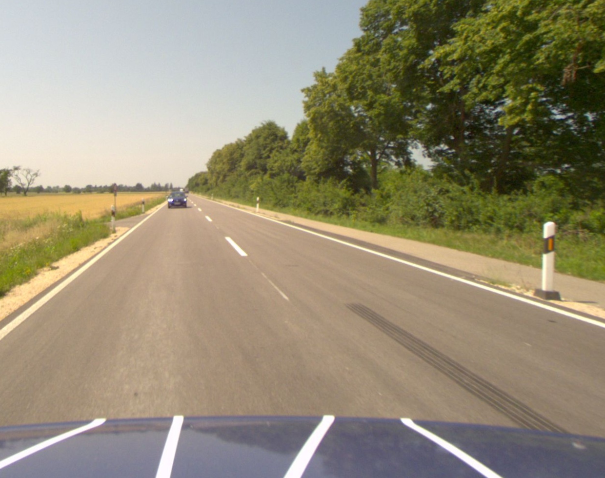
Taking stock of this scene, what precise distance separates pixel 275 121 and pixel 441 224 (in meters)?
56.0

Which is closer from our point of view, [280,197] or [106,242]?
[106,242]

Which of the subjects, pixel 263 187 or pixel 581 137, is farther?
pixel 263 187

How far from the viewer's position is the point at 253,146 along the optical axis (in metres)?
71.3

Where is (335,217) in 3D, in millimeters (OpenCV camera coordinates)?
(1568, -1309, 27352)

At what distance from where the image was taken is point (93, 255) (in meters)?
11.2

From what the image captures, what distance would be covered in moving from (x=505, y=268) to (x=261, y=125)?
2466 inches

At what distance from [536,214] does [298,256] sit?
752 cm

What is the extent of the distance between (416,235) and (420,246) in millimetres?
2272

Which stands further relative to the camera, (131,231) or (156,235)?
(131,231)

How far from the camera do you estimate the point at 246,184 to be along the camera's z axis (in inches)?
2576

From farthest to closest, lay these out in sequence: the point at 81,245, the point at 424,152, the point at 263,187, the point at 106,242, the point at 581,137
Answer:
1. the point at 263,187
2. the point at 424,152
3. the point at 581,137
4. the point at 106,242
5. the point at 81,245

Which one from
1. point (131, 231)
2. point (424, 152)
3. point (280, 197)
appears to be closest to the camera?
point (131, 231)

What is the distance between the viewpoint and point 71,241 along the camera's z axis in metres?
14.0

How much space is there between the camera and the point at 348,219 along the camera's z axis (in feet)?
88.4

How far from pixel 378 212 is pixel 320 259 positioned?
44.2 feet

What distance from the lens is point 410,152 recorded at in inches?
1433

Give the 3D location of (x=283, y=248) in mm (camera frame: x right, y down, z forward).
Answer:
(-675, 256, 12915)

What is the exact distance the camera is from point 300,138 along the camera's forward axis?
52379 millimetres

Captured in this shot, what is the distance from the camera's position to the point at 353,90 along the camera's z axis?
2437cm

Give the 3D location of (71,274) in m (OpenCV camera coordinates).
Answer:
(-4.83, 0.81, 8.56)

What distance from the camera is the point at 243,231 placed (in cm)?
1750

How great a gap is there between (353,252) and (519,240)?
17.1 feet
